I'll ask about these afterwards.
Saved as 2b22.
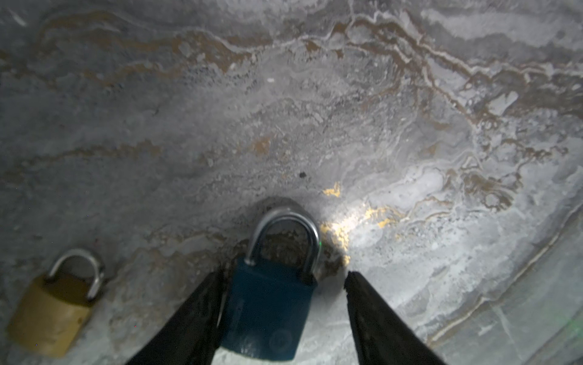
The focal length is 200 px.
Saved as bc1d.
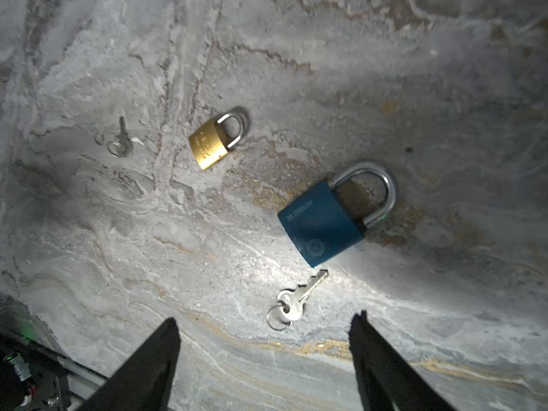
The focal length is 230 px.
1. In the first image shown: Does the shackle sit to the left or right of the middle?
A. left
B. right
A.
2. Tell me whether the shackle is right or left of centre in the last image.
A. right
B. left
A.
